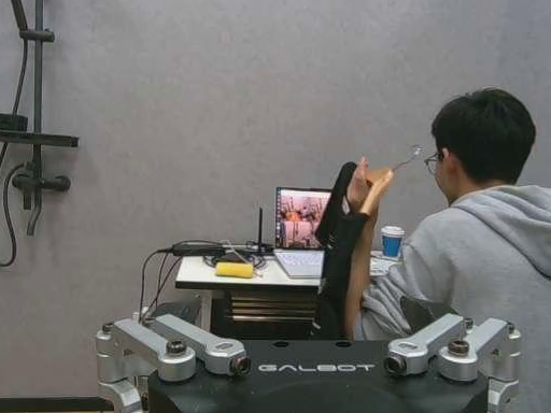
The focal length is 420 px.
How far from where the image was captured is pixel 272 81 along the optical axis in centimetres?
166.9

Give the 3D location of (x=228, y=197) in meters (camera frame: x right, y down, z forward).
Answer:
(-0.188, -0.036, 1.709)

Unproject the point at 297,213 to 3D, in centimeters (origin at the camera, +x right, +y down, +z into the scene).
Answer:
(8.2, 2.6, 154.5)

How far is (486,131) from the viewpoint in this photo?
0.767m

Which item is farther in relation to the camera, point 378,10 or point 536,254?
point 378,10

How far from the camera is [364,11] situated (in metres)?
1.676

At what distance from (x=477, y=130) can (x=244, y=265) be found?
30.67 inches

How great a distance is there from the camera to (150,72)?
1607 mm

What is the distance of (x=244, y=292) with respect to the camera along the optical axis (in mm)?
1325

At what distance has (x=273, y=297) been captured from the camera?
134.4 cm

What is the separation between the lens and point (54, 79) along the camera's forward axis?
61.75 inches

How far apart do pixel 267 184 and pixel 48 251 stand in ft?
2.932

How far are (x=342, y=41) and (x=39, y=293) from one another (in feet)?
5.136

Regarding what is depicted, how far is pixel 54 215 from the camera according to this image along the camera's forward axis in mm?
1631

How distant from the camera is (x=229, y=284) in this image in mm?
1218

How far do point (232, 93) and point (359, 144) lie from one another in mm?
558

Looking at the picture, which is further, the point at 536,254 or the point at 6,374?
the point at 6,374

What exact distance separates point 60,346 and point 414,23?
1.950m

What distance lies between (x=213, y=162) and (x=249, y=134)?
0.180 m

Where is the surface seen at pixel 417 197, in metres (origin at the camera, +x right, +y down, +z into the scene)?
(0.613, -0.039, 1.812)

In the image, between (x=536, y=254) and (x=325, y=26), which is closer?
(x=536, y=254)
